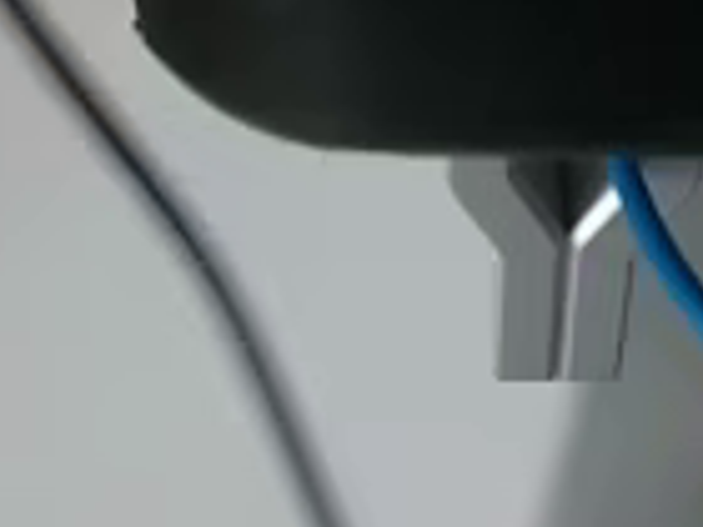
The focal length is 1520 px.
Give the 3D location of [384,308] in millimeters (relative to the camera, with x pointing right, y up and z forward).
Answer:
(5, -7, 232)

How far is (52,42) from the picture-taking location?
285 mm

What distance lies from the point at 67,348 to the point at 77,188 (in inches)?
1.21

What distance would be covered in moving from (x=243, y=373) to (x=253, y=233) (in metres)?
0.025

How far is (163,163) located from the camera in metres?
0.262

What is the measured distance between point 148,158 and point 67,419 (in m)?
0.048

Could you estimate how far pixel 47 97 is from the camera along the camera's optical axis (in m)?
0.279

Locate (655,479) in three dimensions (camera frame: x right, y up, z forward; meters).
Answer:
(0.041, -0.029, 0.203)

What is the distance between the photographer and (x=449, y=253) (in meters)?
0.232

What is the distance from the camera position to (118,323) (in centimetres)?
25.0

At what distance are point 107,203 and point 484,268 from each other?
7.1 cm

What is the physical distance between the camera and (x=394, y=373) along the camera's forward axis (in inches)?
8.93

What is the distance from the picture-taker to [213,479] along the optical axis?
23.0cm

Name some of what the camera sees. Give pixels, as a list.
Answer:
- black wire (173,223)

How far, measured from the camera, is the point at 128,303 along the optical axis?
0.825 feet
